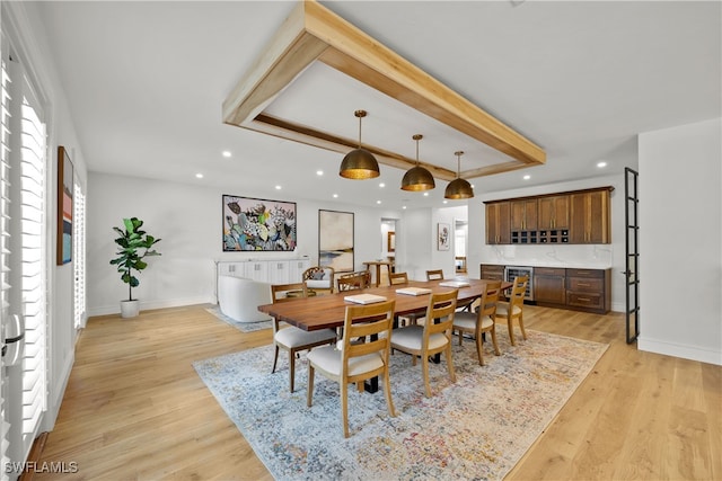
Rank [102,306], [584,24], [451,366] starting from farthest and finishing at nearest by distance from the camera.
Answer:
1. [102,306]
2. [451,366]
3. [584,24]

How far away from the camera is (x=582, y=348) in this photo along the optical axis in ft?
12.0

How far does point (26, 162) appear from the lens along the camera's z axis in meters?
1.57

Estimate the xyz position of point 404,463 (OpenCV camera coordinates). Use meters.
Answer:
(0.25, 1.27, 1.79)

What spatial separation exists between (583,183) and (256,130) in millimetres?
5953

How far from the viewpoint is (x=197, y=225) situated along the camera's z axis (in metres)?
6.53

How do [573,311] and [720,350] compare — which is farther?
[573,311]

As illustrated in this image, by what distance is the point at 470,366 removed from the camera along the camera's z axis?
3.14 m

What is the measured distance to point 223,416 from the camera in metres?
2.31

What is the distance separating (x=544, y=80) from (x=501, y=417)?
2.54m

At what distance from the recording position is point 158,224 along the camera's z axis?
240 inches

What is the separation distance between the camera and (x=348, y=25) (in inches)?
70.4

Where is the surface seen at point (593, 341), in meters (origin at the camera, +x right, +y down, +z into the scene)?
(2.89, 1.26, 3.91)

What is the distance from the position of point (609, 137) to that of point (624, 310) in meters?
3.54

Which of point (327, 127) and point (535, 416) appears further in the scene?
point (327, 127)

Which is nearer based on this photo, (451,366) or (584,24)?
(584,24)

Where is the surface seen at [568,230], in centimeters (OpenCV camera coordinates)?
(390, -19, 593)

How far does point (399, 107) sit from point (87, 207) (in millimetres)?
5678

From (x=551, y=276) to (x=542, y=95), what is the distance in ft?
14.1

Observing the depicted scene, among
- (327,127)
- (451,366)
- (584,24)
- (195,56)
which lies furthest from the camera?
(327,127)

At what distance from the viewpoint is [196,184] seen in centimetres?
641

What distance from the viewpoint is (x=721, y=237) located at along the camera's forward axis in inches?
125

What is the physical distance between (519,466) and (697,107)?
3537 mm
